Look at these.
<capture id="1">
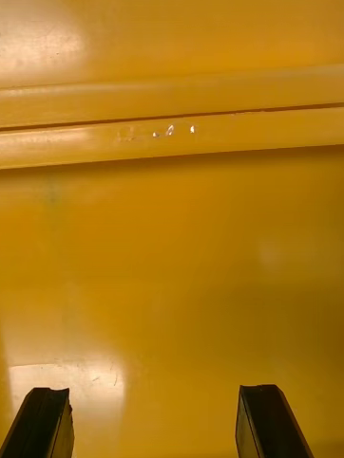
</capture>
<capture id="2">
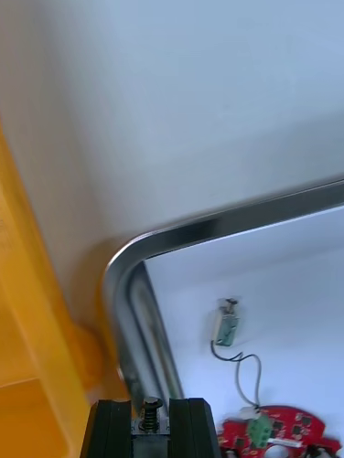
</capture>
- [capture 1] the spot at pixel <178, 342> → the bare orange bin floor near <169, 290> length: 39mm
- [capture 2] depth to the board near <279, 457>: 243mm
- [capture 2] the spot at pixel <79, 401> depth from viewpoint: 152mm
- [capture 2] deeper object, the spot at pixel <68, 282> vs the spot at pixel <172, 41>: the spot at pixel <68, 282>
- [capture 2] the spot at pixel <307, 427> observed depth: 240mm
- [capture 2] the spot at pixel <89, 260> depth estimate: 208mm
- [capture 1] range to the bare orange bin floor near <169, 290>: 241mm
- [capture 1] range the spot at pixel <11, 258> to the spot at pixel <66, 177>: 62mm
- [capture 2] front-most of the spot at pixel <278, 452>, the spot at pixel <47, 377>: the spot at pixel <47, 377>
